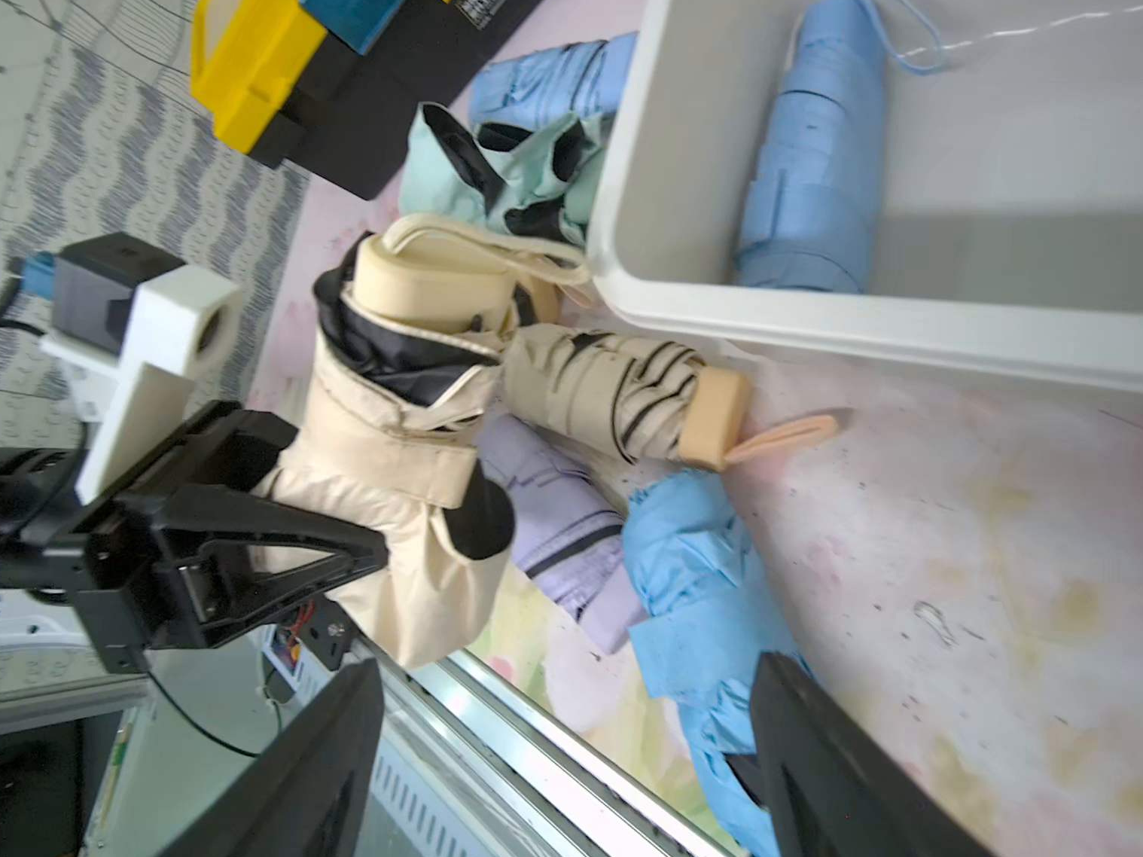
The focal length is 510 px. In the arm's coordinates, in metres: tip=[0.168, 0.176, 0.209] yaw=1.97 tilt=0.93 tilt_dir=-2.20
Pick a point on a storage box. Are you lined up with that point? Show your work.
Storage box: at (863, 328)
Where the gripper would land, going straight down: (782, 615)
Error right in the image ≈ 0.054 m
Error up in the image ≈ 0.076 m
Image right, in the arm's axes = (cos(yaw), sin(yaw)) = (cos(1.97), sin(1.97)) = (-0.389, 0.921)
Image up, in the arm's axes = (-sin(yaw), cos(yaw)) = (-0.921, -0.389)
Move = error right * image right + error up * image up = 0.054 * (-0.389, 0.921) + 0.076 * (-0.921, -0.389) = (-0.091, 0.020) m
Target = tip + move = (0.168, 0.176) + (-0.091, 0.020) = (0.077, 0.196) m
Distance to move = sqrt((-0.091)^2 + 0.020^2) = 0.093 m
Lined up (within 0.02 m)? 0.093 >= 0.02, so no
